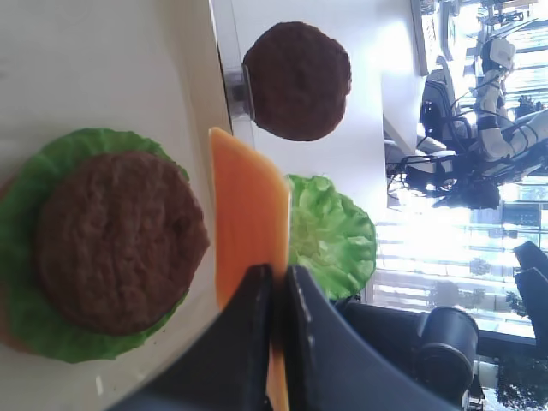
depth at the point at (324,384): 64 millimeters
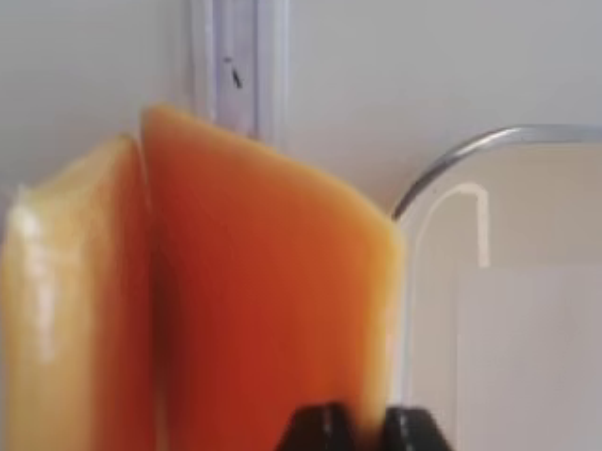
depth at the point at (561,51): 188 millimeters
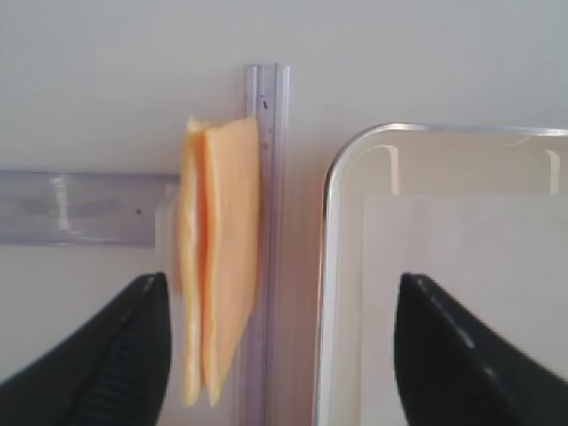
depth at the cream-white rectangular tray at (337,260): 266 millimeters
